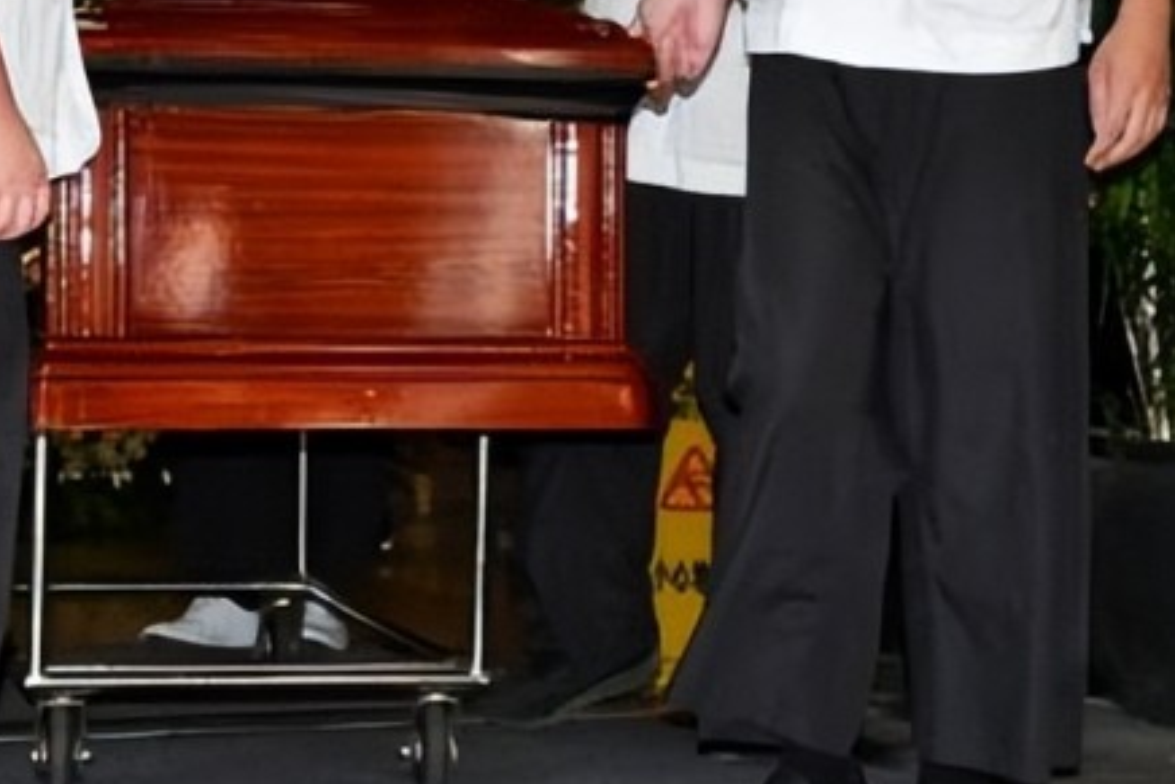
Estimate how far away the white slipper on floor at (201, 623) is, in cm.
603.1
